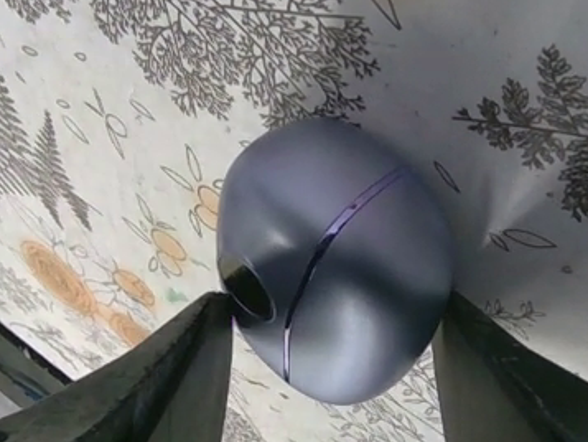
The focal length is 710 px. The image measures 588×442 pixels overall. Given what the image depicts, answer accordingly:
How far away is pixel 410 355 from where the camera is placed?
13.2 cm

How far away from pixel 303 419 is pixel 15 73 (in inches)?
5.37

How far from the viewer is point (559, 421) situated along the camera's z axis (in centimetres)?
7.6

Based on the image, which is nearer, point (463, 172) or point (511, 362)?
point (511, 362)

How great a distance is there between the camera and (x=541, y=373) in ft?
0.307

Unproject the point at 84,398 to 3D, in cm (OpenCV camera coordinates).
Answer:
(-2.6, 2.2, 9.0)

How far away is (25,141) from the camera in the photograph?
0.222m

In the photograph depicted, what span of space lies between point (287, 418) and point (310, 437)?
1.0 centimetres

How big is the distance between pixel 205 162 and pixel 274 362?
0.177 feet

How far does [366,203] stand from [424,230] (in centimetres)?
1.2

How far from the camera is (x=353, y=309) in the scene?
0.121m

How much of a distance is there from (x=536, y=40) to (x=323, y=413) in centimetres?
15.1

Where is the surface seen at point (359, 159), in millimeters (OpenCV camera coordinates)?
(11, -11, 122)

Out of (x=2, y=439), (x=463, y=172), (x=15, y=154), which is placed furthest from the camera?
(x=15, y=154)

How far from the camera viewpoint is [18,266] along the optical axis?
0.310 m

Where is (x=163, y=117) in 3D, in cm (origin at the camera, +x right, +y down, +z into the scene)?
(-3.0, -2.4, 16.7)

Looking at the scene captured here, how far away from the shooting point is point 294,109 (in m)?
0.138

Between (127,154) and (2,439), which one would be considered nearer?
(2,439)

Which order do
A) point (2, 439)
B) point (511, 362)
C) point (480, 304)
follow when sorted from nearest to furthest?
point (2, 439), point (511, 362), point (480, 304)

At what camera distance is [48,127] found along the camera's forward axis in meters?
0.207

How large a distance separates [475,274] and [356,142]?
37 mm

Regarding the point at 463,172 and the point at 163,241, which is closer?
the point at 463,172

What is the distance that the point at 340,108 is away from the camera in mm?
131
